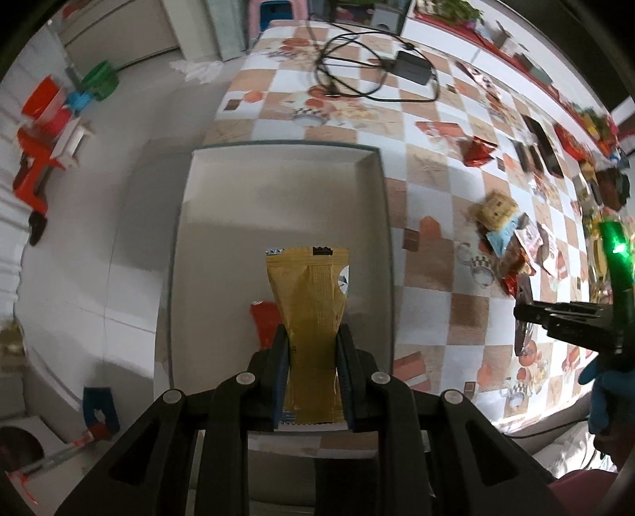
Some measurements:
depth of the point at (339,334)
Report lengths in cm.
Close to 10.8 cm.

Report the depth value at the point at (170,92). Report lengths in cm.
Roughly 92.1 cm.

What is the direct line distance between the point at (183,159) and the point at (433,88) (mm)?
946 mm

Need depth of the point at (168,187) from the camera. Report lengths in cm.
About 82.9 cm from the camera.

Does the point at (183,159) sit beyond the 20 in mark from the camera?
Yes.

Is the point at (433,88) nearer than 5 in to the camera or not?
No.

